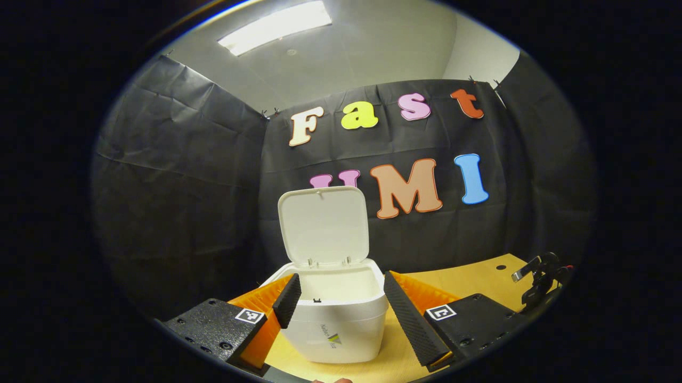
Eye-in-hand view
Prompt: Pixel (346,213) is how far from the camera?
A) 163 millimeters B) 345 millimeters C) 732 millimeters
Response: B) 345 millimeters

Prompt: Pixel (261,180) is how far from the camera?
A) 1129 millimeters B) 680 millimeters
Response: A) 1129 millimeters

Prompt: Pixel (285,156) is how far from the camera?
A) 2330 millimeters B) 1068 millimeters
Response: B) 1068 millimeters

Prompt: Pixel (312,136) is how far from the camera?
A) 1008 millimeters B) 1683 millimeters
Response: A) 1008 millimeters

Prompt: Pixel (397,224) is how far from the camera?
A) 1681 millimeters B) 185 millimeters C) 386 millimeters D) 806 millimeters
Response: D) 806 millimeters

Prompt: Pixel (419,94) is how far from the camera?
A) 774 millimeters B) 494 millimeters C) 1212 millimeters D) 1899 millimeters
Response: A) 774 millimeters

